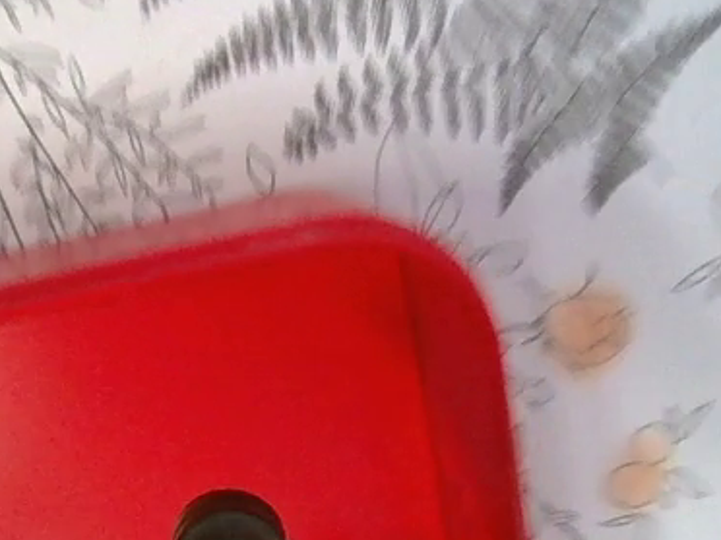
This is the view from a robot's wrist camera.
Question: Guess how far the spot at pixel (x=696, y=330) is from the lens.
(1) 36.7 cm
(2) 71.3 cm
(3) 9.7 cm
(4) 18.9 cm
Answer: (4)

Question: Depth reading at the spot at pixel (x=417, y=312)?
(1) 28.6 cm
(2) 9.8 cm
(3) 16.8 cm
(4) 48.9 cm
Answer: (3)

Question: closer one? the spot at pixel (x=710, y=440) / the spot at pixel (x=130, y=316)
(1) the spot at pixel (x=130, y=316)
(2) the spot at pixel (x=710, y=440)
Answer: (1)

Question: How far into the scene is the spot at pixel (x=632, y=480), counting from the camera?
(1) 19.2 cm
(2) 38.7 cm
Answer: (1)

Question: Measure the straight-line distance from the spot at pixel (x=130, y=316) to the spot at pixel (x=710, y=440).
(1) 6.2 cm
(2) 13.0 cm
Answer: (2)

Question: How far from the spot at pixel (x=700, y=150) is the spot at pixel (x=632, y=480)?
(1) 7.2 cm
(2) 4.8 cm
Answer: (1)

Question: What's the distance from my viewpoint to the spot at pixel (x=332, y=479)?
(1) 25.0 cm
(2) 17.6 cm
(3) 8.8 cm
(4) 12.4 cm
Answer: (2)

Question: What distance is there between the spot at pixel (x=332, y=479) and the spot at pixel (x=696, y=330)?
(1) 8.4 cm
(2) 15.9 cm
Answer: (1)

